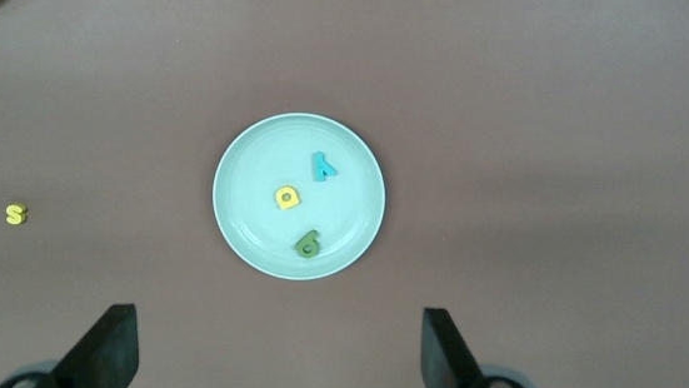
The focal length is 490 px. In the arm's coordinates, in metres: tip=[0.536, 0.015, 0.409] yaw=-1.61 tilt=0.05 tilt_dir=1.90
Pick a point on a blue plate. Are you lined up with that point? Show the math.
Blue plate: pixel (308, 153)
Spot straight below the gripper: (318, 147)
Gap right in the image ≈ -0.012 m
Gap up in the image ≈ -0.007 m
Image right, in the arm's axes = (cos(yaw), sin(yaw)) = (cos(-1.61), sin(-1.61)) = (-0.039, -0.999)
Image up, in the arm's axes = (-sin(yaw), cos(yaw)) = (0.999, -0.039)
Move = gap right * image right + gap up * image up = -0.012 * (-0.039, -0.999) + (-0.007) * (0.999, -0.039) = (-0.007, 0.012) m
Target = tip + move = (0.536, 0.015) + (-0.007, 0.012) = (0.529, 0.027) m
Length of the move = sqrt((-0.007)^2 + 0.012^2) = 0.014 m
Lined up (within 0.02 m)? 0.014 < 0.02, so yes
